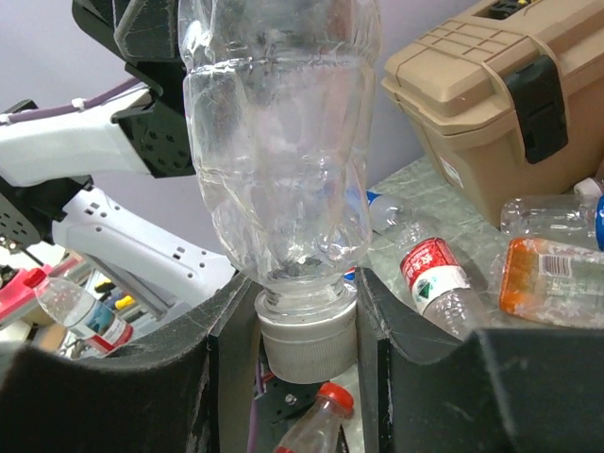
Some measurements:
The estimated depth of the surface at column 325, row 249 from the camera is 11.5cm.
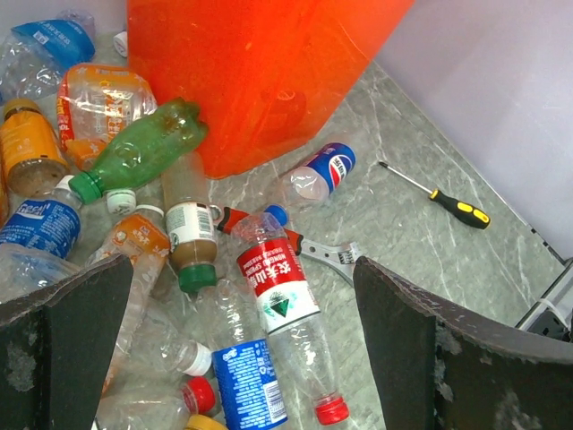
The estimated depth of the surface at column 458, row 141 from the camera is 82.0cm.
